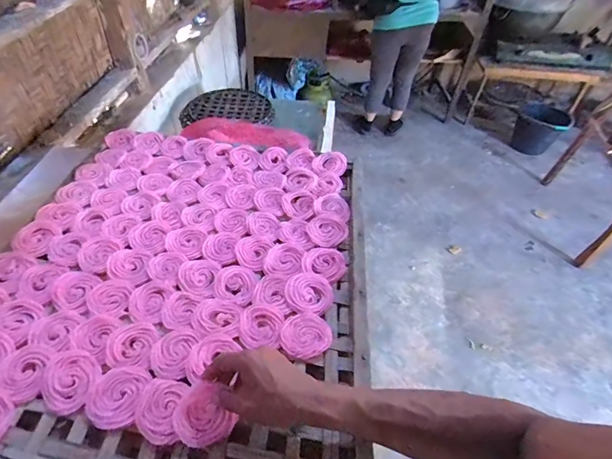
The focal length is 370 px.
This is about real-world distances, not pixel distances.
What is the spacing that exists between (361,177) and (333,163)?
133.5 cm

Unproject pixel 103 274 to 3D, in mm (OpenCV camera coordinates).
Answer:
(-328, 72, 570)

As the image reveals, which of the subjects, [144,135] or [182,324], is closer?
[182,324]

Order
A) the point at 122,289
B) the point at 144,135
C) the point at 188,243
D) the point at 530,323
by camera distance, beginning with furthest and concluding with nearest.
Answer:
the point at 530,323 → the point at 144,135 → the point at 188,243 → the point at 122,289

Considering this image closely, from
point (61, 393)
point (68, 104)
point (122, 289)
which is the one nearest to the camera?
point (61, 393)

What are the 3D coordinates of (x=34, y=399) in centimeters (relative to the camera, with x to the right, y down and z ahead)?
(-34.0, 21.3, 43.3)

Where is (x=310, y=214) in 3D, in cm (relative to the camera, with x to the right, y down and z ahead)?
(0.6, -2.9, 72.9)

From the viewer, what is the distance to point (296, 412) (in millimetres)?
381

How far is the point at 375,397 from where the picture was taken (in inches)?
15.63

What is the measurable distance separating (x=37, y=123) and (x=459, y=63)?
8.132 ft

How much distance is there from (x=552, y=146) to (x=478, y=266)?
1.074 m

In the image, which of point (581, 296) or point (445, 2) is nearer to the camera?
point (581, 296)

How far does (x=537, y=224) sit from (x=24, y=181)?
2200mm

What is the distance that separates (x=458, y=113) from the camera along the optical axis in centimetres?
260.2

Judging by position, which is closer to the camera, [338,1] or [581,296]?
[581,296]

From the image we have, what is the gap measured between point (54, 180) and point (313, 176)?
585 millimetres

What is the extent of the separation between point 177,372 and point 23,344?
22.2 cm

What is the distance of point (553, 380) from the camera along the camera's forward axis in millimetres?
1506

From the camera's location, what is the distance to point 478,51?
246.0 cm

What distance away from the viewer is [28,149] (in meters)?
0.947

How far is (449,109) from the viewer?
2.645 metres

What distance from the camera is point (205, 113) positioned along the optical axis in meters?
1.500

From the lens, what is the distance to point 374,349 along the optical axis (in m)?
1.499
